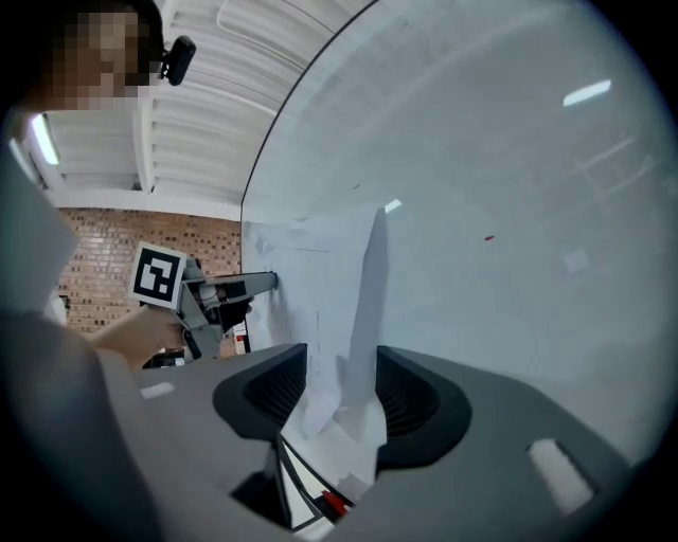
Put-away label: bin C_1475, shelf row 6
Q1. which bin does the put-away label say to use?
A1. The label says to use bin C_1475.

Q2. Tell me how far it is between the spot at x=398, y=190 and the spot at pixel x=364, y=308. Report lengths in cm.
A2. The distance is about 8.5 centimetres.

Q3. Is it the spot at pixel x=364, y=308 or the spot at x=398, y=190 that's closer to the camera?
A3. The spot at x=398, y=190 is in front.

Q4. The spot at x=311, y=325 — depth (cm)?
A4. Close to 16.9 centimetres.

Q5. What's the distance to the spot at x=292, y=179 from the camera position (cm)?
A5. About 21.3 centimetres.

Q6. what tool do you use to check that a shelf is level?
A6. a spirit level

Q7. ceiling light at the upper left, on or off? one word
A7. On

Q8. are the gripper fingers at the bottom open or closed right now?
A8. partly open, gap between them

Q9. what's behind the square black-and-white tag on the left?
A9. a brick wall

